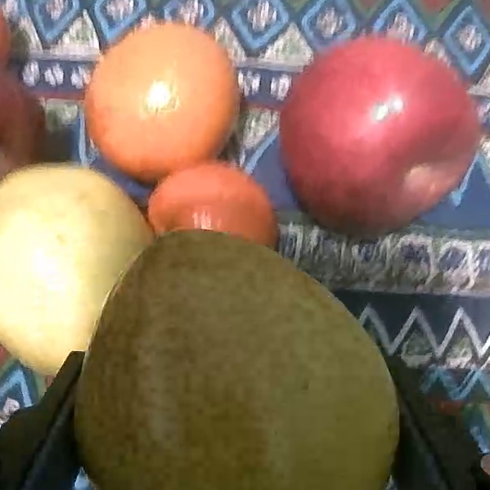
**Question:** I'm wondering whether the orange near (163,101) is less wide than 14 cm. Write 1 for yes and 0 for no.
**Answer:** 1

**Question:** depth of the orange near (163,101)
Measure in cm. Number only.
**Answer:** 17.2

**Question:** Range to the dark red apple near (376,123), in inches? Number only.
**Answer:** 5.9

